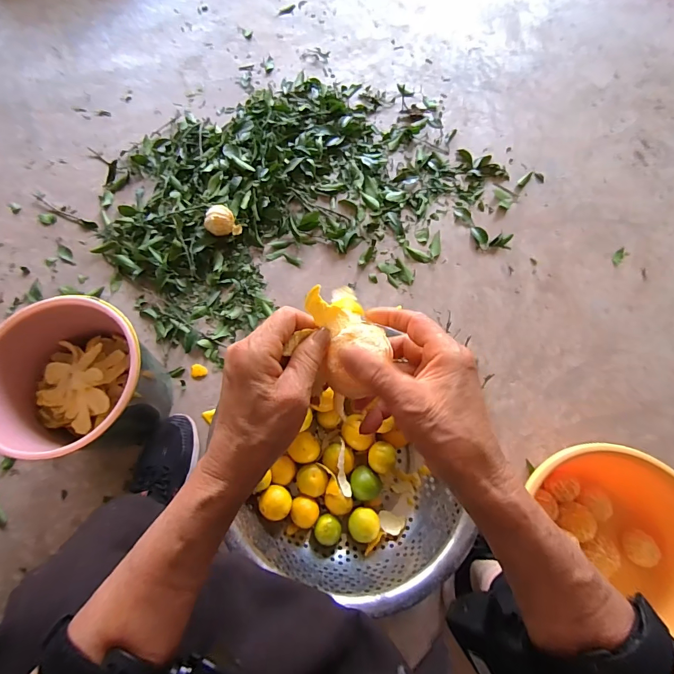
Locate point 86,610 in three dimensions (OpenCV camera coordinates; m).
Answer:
(-0.147, 0.159, 0.231)

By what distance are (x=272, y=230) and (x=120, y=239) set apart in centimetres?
33.2

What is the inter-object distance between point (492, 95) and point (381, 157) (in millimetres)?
382

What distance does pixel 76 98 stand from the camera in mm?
946

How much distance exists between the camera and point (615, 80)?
1.090 meters

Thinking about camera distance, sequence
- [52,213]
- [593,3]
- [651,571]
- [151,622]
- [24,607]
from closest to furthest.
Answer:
[151,622], [24,607], [651,571], [52,213], [593,3]

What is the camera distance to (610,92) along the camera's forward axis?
107.5 centimetres

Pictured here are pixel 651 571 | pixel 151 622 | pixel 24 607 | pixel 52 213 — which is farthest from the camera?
pixel 52 213

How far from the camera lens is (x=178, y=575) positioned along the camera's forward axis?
0.234 metres

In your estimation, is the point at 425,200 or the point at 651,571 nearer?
the point at 651,571

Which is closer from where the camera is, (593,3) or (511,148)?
(511,148)

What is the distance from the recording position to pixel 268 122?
94.1 centimetres

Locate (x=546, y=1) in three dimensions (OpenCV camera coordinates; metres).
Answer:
(0.637, -1.030, 1.186)

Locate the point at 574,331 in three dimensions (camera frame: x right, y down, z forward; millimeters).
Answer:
(487, -16, 853)

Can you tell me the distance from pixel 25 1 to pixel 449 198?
136.0 centimetres

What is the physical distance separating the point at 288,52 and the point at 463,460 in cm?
120.8

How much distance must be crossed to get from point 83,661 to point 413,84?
48.76 inches

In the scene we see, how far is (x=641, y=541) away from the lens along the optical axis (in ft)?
2.317

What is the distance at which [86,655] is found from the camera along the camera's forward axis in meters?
0.214

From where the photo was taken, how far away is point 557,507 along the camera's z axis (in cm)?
70.3

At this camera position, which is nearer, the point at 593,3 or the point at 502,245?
the point at 502,245

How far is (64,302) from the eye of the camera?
54.6 cm

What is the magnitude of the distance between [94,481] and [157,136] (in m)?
0.799
